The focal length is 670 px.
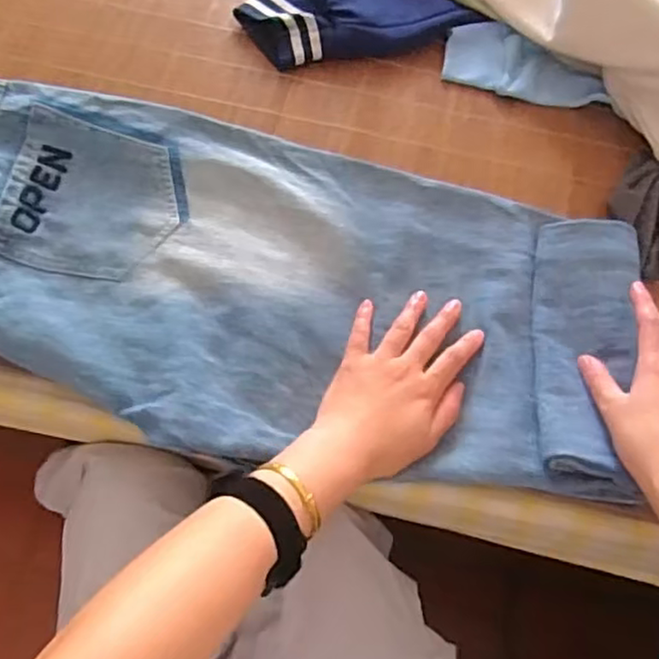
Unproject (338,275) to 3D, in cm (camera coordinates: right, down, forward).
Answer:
(0.7, -4.6, 55.9)

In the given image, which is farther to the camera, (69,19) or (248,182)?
(69,19)

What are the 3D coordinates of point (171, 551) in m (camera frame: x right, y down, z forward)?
(-0.083, 0.115, 0.352)

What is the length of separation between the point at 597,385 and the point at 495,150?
26.6cm

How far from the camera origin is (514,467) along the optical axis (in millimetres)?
486

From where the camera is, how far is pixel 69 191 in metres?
0.561

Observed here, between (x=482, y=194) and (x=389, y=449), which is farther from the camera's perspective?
(x=482, y=194)

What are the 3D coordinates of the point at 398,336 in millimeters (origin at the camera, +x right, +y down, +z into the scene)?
(53, 4, 521)

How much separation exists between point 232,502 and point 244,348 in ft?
0.514

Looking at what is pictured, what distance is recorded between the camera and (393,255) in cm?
56.4

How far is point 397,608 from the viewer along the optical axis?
1.699 ft

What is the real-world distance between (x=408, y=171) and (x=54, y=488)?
1.425ft

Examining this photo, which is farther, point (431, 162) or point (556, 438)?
point (431, 162)

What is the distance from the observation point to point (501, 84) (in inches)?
26.17

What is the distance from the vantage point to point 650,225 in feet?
1.963

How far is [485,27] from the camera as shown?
691 mm

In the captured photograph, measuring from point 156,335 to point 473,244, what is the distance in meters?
0.277

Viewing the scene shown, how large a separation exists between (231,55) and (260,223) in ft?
0.697

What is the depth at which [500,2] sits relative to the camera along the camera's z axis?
0.672 meters

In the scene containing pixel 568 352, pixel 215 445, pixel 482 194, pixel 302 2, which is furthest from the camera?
pixel 302 2

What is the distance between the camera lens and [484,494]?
0.487 metres

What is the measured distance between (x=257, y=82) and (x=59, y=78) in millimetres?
189

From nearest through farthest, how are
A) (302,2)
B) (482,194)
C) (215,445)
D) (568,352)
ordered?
(215,445), (568,352), (482,194), (302,2)
